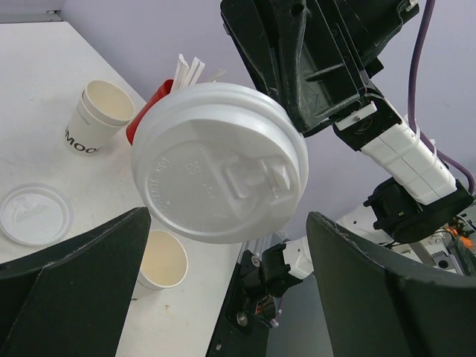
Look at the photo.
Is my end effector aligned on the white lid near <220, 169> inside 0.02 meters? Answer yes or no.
No.
